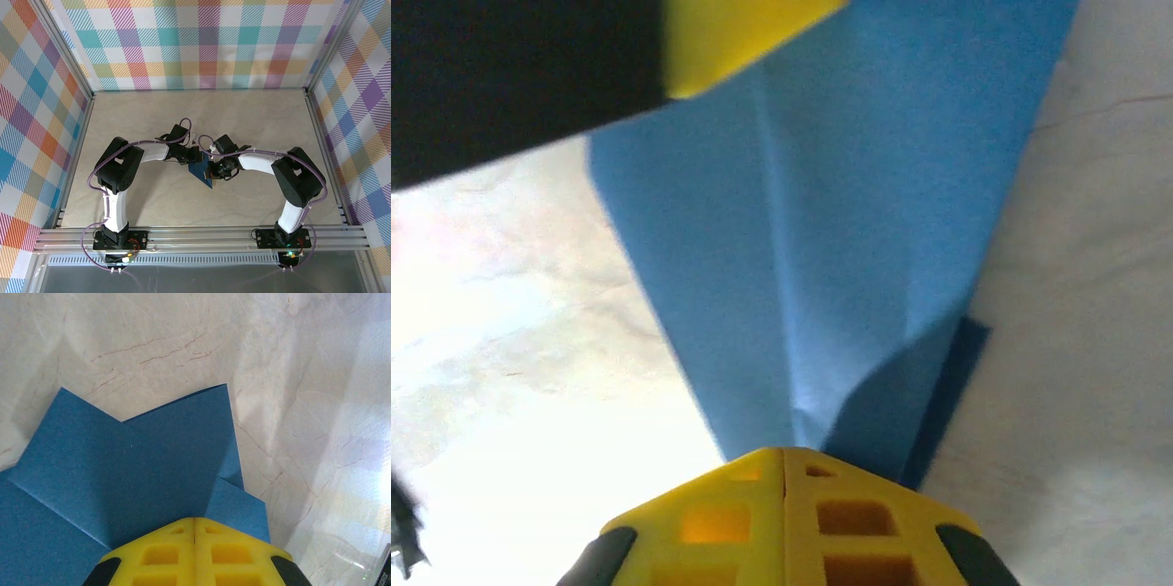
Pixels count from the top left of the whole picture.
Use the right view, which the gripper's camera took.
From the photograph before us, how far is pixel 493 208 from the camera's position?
0.487 ft

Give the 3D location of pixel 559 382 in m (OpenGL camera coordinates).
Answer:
(-0.070, -0.028, -0.154)

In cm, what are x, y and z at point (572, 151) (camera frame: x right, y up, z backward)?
(-5.2, 3.6, -12.1)

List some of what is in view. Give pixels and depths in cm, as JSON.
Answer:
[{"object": "paper", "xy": [868, 183], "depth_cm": 7.1}]

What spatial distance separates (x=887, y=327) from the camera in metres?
0.075

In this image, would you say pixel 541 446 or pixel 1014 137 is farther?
pixel 541 446

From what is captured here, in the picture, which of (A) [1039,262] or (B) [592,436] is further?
(B) [592,436]

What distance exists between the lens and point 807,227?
81mm

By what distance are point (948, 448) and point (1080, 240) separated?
41 mm

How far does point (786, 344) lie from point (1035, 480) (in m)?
0.047

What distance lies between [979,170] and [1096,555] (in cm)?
6.4

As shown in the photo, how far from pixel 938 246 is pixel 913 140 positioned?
0.015 m

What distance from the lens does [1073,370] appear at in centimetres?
7.1

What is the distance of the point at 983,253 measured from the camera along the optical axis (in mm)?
70

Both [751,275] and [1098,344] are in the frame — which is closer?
[1098,344]

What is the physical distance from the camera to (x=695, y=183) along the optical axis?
0.100m

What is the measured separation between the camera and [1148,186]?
61mm

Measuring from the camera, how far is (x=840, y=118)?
72mm
